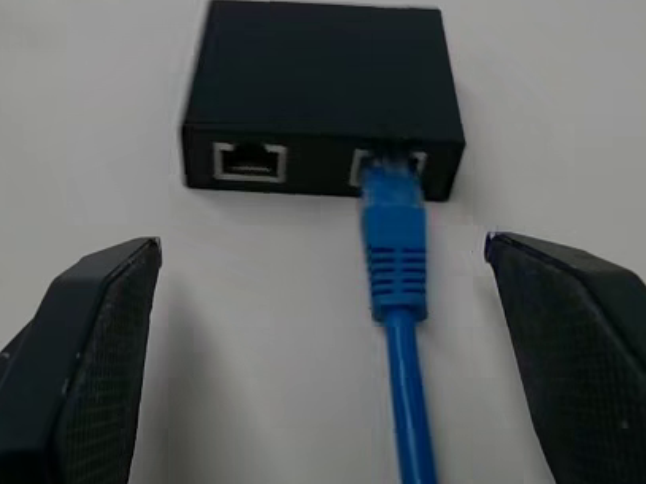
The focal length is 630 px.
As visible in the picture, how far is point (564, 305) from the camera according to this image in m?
0.082

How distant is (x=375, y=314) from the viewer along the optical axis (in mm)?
113

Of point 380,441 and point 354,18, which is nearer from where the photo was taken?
point 380,441

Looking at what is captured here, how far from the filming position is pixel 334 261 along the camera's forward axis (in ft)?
0.399

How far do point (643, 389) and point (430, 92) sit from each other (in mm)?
76

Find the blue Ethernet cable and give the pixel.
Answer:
(399,280)

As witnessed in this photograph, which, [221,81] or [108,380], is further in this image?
[221,81]

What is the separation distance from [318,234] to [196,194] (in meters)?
0.027

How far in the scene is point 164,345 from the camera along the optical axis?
4.28 inches

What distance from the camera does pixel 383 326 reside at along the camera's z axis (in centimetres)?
11.4

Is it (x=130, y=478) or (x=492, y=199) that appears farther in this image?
(x=492, y=199)

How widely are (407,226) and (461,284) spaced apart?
0.016 metres

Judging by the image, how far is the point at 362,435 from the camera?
103mm

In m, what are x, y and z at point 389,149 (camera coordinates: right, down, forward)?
(0.013, -0.018, 0.121)

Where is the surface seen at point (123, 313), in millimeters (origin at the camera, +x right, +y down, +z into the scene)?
(-25, 9, 78)

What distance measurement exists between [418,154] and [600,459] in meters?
0.064

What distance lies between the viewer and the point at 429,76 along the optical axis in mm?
129

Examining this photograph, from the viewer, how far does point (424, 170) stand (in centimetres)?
12.5
